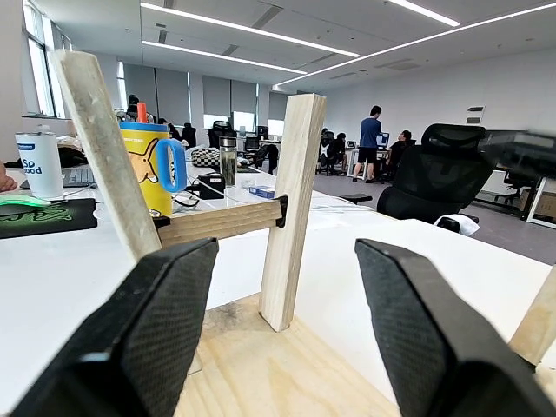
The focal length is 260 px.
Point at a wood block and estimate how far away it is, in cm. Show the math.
Location: (306, 110)
Opposite edges: (274, 329), (308, 95)
Span in the image = sqrt((308 - 274)^2 + (329 - 95)^2) = 236 px
Physical span: about 21.5 cm
Depth = focal length * physical span / span in the image = 260 * 21.5 / 236 = 23.7 cm
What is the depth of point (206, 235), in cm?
20.1
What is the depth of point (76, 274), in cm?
36.7
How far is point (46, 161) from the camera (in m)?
0.700
